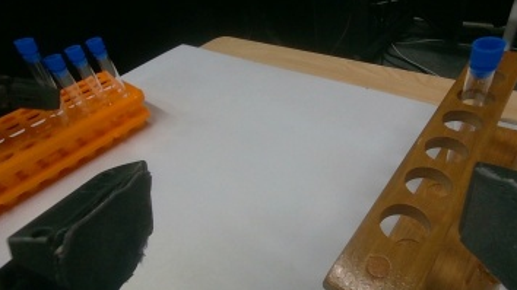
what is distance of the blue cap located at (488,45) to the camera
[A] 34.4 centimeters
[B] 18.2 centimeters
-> B
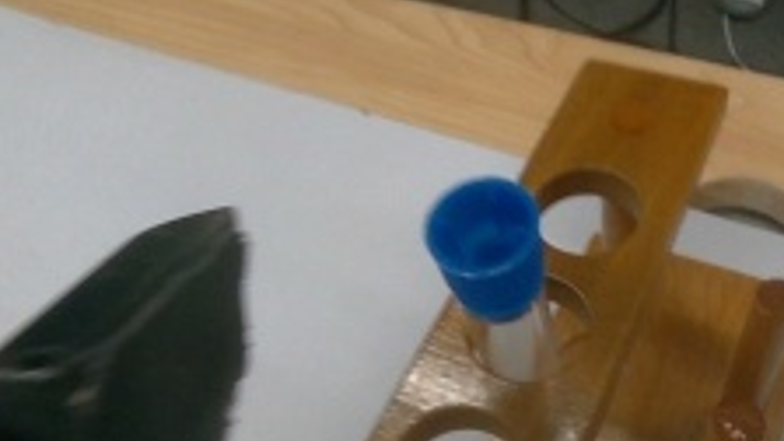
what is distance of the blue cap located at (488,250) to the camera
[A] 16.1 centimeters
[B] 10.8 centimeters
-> B
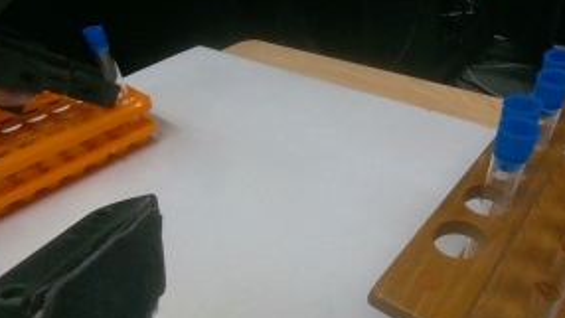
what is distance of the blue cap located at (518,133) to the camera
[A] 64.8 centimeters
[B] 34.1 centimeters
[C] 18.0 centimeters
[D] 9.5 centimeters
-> C
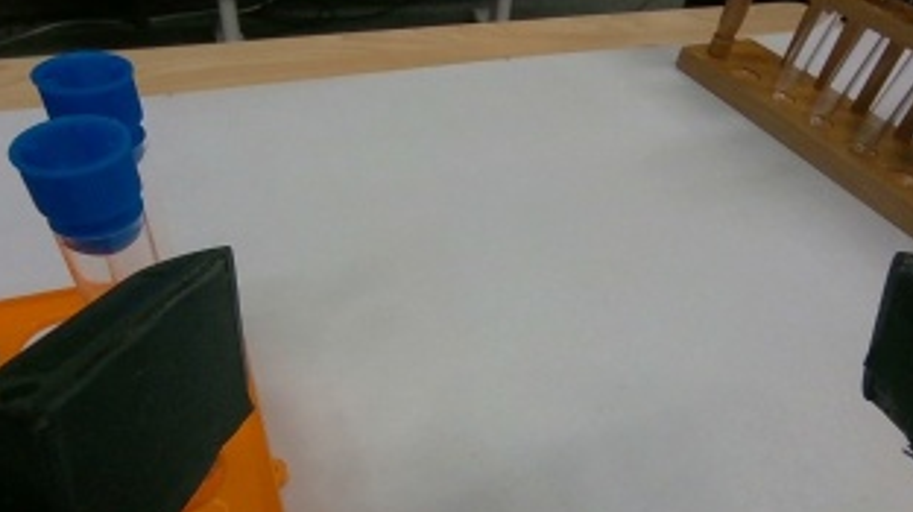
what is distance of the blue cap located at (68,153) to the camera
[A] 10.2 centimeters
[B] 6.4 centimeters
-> A
